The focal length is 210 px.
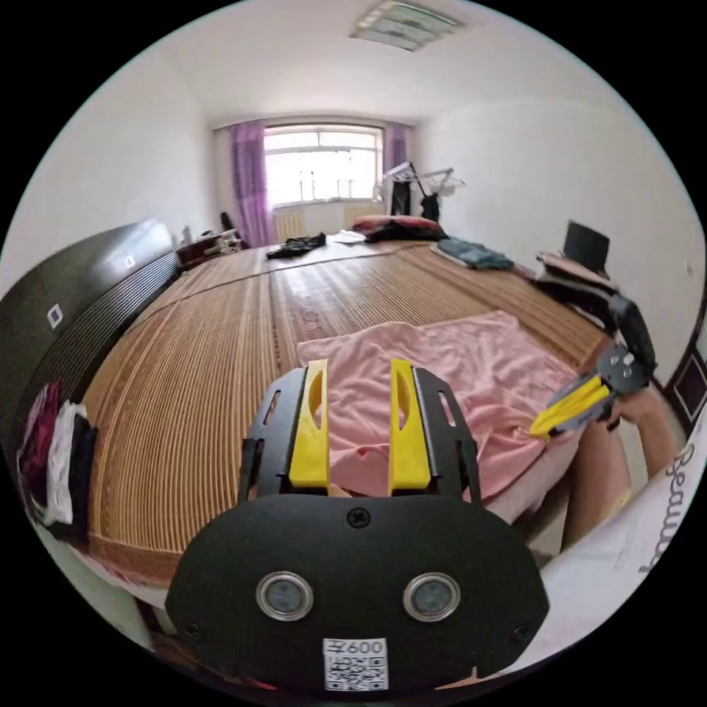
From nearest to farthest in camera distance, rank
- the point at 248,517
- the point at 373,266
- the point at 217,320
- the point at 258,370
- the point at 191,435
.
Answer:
the point at 248,517, the point at 191,435, the point at 258,370, the point at 217,320, the point at 373,266

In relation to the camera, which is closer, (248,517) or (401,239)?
(248,517)

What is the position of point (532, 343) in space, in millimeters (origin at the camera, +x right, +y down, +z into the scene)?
(516, -52, 484)

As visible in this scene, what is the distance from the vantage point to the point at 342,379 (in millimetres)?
437

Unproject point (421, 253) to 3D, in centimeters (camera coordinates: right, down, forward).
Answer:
(38.2, -64.6, 112.3)

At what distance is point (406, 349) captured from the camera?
1.626ft

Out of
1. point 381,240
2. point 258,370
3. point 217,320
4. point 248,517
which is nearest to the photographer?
point 248,517

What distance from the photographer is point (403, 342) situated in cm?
51.6

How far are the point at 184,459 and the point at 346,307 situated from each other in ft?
2.008

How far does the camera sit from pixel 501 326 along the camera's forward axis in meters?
0.545

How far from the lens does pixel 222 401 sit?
410 millimetres

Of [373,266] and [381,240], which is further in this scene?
[381,240]

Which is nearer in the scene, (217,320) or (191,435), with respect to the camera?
(191,435)

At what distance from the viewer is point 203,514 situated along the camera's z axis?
0.227 meters

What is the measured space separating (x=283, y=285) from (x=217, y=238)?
1951mm

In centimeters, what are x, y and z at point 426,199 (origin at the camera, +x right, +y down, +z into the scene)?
(100.2, -235.0, 240.6)

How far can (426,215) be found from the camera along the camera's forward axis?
252.2 cm

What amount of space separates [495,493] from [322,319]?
1.984 ft

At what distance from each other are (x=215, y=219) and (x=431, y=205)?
394.3 cm

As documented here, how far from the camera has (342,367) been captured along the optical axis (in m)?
0.461

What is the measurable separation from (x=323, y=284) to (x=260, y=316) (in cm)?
30.7

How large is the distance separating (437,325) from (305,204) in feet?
15.522

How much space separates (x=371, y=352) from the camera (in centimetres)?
48.4
